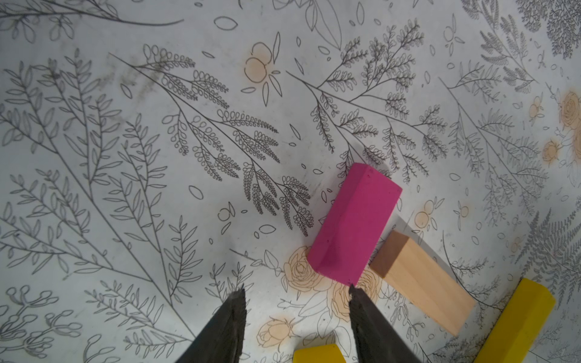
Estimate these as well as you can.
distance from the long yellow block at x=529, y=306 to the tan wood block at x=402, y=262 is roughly 15.9 cm
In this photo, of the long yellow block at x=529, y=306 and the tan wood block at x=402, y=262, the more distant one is the long yellow block.
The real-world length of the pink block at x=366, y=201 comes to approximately 6.0 cm.
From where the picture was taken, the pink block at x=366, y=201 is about 11.0 cm away.
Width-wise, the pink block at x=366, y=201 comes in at 3.1 cm.
